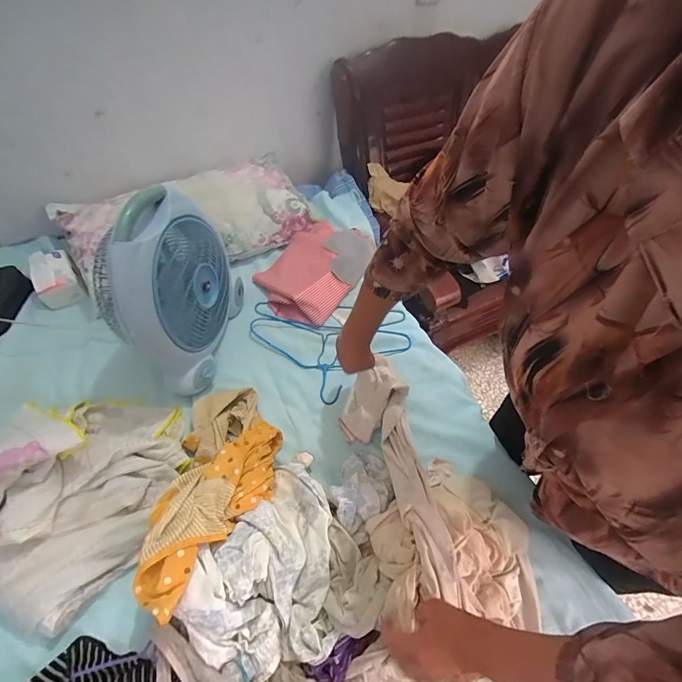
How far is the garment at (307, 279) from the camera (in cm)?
99.0
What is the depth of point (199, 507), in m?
0.572
